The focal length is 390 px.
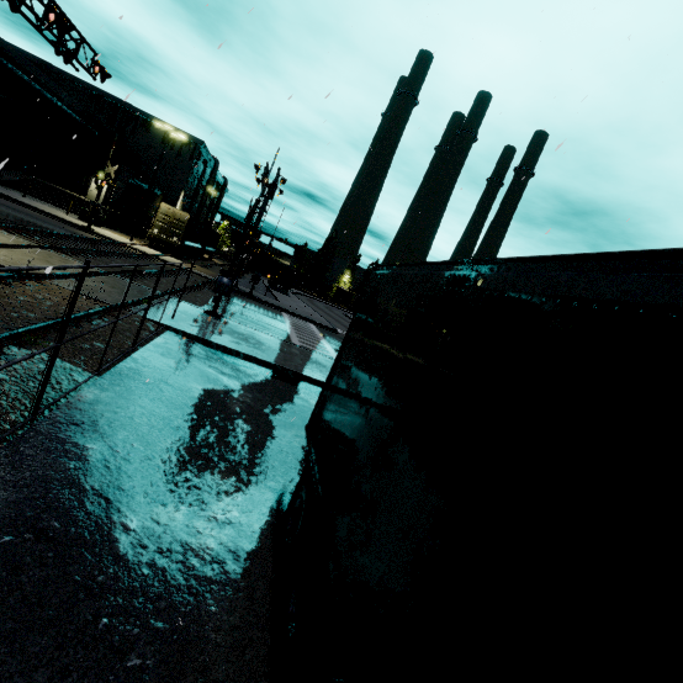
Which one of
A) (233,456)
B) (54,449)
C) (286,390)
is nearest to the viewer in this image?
(54,449)

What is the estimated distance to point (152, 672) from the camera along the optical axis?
10.5 feet

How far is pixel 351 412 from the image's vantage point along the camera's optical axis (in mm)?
4449

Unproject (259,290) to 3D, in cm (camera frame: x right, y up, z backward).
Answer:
(-962, 597, -4704)

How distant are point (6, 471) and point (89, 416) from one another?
5.49 ft

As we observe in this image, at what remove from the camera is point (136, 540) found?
4361 mm

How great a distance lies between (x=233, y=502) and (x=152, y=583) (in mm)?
1828

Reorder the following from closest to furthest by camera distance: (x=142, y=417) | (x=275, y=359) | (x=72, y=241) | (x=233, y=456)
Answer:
(x=142, y=417) → (x=233, y=456) → (x=275, y=359) → (x=72, y=241)

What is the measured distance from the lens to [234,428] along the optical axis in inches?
323

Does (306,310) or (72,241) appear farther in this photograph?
(306,310)

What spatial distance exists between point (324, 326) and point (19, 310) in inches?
1036

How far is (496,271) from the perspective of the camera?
2718 mm

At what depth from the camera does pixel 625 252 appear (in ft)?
5.43

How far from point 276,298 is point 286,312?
360 inches

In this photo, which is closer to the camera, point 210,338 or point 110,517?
point 110,517

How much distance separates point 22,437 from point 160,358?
4.75 m

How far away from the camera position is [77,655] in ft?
10.1

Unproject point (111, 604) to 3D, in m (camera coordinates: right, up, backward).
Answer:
(-2.05, -2.35, -3.58)

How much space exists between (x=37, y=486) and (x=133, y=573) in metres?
1.36

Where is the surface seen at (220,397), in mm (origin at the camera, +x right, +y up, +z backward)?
(-2790, -1299, -9196)

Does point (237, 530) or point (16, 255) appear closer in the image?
point (237, 530)

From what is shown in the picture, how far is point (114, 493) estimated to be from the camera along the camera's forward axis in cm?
472

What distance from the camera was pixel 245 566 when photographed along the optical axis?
467 centimetres
